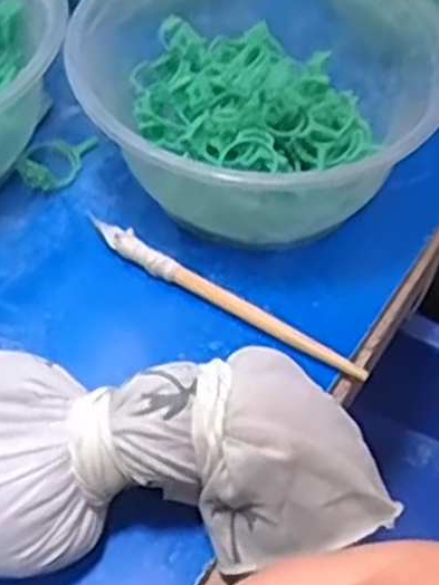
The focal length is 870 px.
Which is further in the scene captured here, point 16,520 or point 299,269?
point 299,269

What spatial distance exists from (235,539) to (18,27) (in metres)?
0.222

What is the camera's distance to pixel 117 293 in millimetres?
324

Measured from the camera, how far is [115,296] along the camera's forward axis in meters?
0.322

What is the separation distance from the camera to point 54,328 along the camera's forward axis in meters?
0.314

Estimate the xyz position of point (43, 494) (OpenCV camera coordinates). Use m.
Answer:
(-0.048, 0.055, 0.238)

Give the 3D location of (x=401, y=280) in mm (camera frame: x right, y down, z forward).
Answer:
(70, -4, 335)

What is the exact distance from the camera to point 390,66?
0.348m

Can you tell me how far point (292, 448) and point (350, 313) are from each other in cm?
8.8

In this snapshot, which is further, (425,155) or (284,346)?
(425,155)

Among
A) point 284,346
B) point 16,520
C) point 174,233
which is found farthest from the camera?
point 174,233

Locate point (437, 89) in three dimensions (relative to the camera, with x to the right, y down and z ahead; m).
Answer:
(0.079, -0.073, 0.317)

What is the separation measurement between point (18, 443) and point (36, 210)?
134 millimetres

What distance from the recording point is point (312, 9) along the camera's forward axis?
0.367 m

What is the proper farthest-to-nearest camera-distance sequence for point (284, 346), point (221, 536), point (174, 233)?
point (174, 233) → point (284, 346) → point (221, 536)

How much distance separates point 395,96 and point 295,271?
81mm

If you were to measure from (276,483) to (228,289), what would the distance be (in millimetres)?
95

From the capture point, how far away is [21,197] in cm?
35.5

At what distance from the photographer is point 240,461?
0.242 meters

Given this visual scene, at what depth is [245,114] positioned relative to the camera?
31.5 centimetres

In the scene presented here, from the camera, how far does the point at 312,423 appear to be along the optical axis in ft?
0.829

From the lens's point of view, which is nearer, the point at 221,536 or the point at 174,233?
the point at 221,536

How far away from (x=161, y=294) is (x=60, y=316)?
0.037 m
